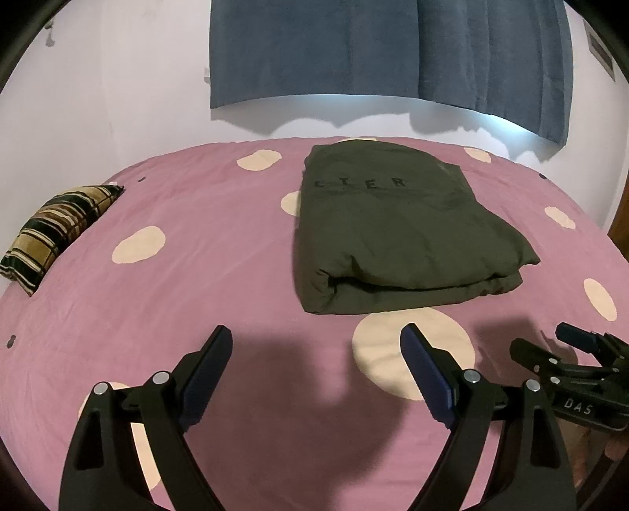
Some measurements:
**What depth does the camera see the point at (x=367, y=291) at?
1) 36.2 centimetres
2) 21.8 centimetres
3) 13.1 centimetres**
2

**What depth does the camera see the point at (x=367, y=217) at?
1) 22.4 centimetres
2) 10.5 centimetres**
1

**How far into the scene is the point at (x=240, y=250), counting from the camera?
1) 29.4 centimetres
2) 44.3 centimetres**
1

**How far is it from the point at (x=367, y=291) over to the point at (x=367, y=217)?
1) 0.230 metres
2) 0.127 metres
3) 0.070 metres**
3

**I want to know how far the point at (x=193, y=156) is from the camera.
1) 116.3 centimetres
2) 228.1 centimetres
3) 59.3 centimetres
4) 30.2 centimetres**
3

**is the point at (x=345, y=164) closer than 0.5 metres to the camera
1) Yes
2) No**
1

